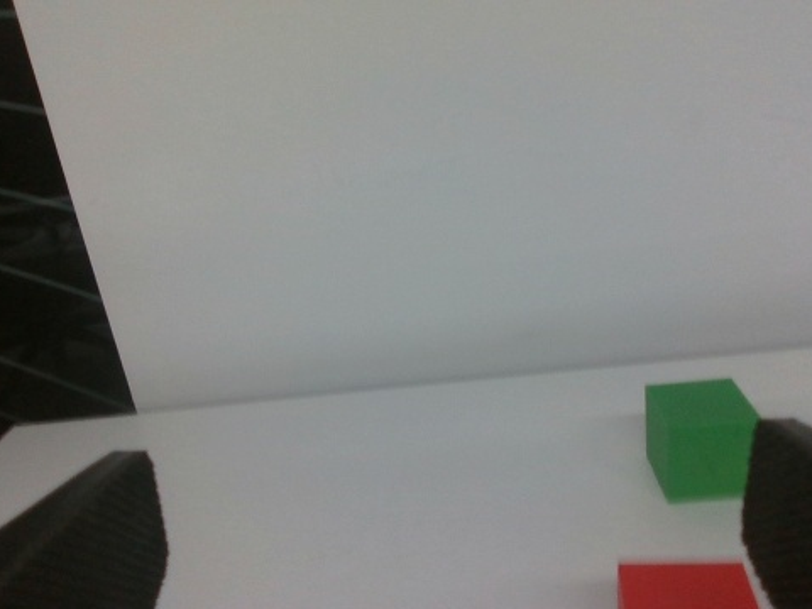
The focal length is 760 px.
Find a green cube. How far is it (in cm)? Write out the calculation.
Pixel: (701, 413)
Opposite edges: (697, 381), (707, 497)
Apparent span = sqrt((707 - 697)^2 + (497 - 381)^2) = 116 px
Physical span: about 6.7 cm
Distance from the camera = focal length * physical span / apparent span = 760 * 6.7 / 116 = 43.9 cm
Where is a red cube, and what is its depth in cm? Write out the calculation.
Pixel: (682, 584)
Opposite edges: (619, 585), (750, 585)
Apparent span = 750 - 619 = 131 px
Physical span: about 5.4 cm
Distance from the camera = focal length * physical span / apparent span = 760 * 5.4 / 131 = 31.3 cm
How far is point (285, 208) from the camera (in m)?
0.594
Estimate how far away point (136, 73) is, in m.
0.556
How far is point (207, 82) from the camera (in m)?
0.558
